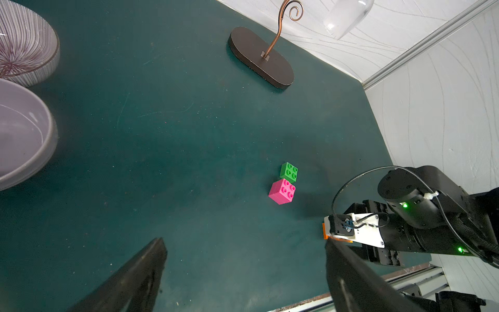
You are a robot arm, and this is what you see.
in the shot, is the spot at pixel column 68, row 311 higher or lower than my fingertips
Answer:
Lower
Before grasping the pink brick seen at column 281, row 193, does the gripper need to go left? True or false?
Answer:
False
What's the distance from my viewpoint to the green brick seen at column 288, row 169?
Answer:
15.0 in
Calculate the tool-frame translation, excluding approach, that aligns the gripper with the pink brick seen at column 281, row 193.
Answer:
Right 2.5 in and down 4.9 in
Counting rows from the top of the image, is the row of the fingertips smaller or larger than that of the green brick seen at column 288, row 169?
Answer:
Larger
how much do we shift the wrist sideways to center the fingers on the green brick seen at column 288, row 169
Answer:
Right 3.5 in
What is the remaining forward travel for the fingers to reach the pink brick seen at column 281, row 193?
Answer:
7.7 in
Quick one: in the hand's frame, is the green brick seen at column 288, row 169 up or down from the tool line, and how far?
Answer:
Down 4.6 in
